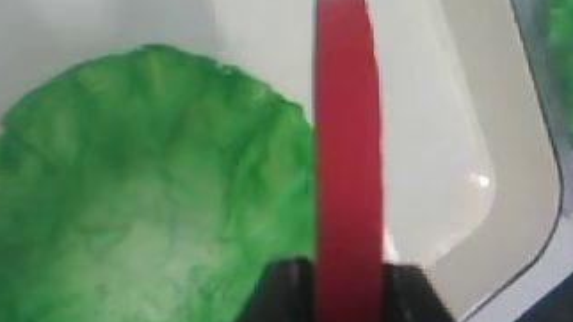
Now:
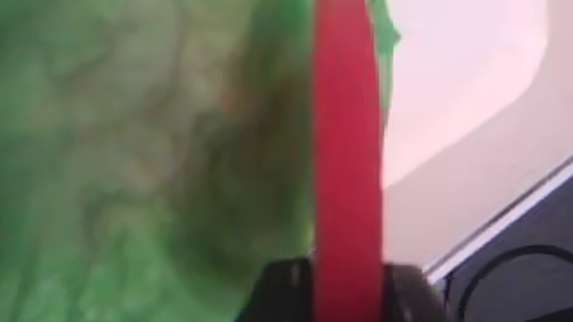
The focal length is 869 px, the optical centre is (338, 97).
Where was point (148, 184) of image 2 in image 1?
[161, 318]
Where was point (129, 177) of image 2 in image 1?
[147, 314]
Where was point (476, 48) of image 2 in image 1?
[432, 194]
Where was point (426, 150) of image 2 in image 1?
hidden
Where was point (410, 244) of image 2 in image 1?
out of view
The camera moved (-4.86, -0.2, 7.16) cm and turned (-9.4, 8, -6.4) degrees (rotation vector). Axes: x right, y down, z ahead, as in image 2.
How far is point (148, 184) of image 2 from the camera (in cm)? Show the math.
In image 1: (161, 318)
Lens distortion: small
Corrected for the turn = (161, 318) rotated by (9.4, -8, 6.4) degrees = (20, 149)
Parallax in x = 20 − 148 = -128 px
Pixels from centre = 20 − 338 = -318 px
Depth = (focal length × move right − pixels from centre × move ahead) ÷ parallax = (869 × (-4.86) − (-318) × 7.16) ÷ (-128) = (-4223.34 − (-2276.88)) ÷ (-128) = -1946.46 ÷ (-128) = 15.2 cm
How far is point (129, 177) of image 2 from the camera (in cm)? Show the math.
In image 1: (147, 314)
Lens distortion: small
Corrected for the turn = (147, 314) rotated by (9.4, -8, 6.4) degrees = (6, 144)
Parallax in x = 6 − 129 = -123 px
Pixels from centre = 6 − 338 = -332 px
Depth = (focal length × move right − pixels from centre × move ahead) ÷ parallax = (869 × (-4.86) − (-332) × 7.16) ÷ (-123) = (-4223.34 − (-2377.12)) ÷ (-123) = -1846.22 ÷ (-123) = 15.0 cm
